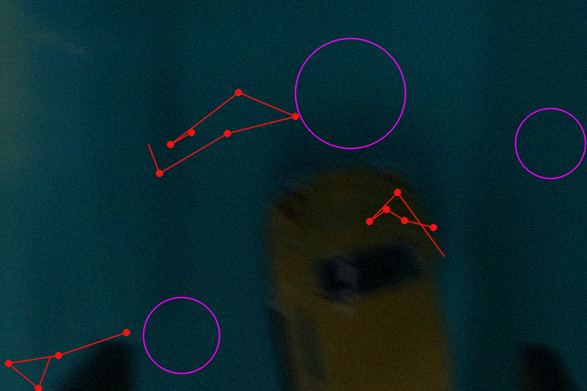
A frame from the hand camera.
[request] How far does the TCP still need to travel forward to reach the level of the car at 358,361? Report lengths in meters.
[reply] 0.010 metres.
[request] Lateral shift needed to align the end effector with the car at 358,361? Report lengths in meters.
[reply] 0.007 metres to the right.
